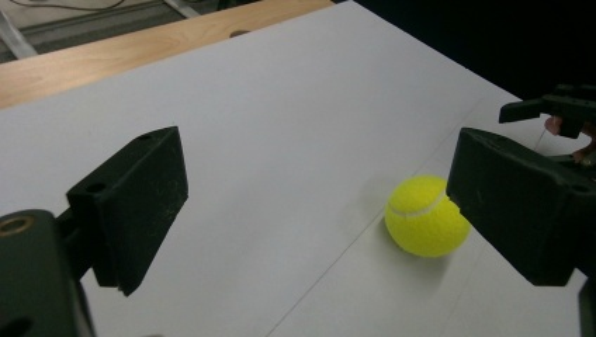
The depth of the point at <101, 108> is 29.8 centimetres.
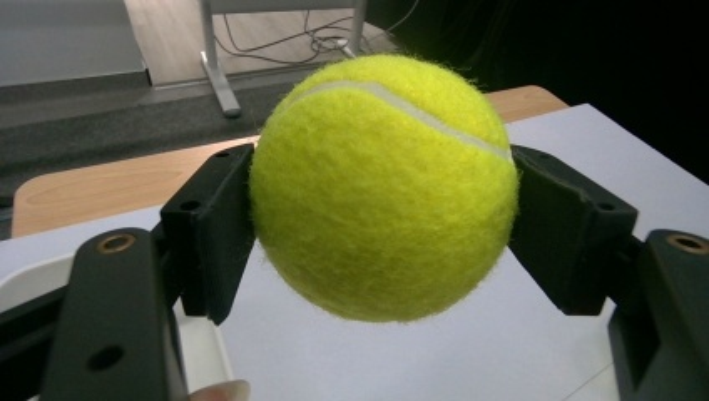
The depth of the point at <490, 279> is 34.5 centimetres.
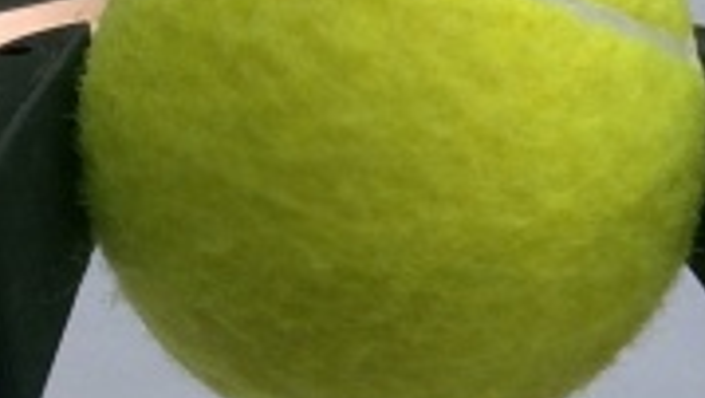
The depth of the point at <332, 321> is 8.3 centimetres.
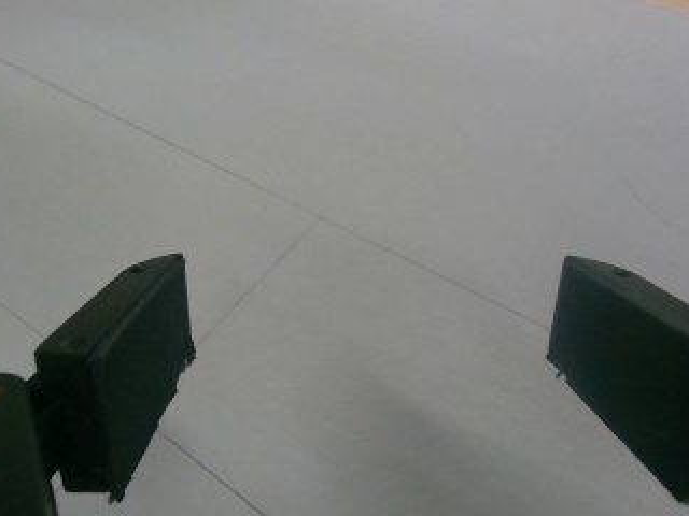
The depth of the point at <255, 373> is 13.8 centimetres.
